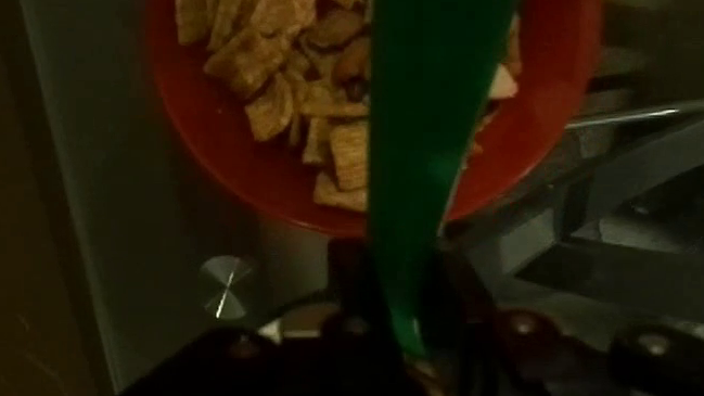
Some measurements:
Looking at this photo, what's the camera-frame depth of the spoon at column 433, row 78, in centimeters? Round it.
Around 12 centimeters.
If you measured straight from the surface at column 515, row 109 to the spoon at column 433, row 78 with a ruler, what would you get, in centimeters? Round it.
approx 12 centimeters
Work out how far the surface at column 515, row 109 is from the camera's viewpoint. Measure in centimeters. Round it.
The surface at column 515, row 109 sits about 24 centimeters away.
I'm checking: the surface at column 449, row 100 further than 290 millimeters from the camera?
no
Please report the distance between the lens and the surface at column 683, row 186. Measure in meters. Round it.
It's about 1.03 meters away.
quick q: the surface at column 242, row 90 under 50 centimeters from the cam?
yes
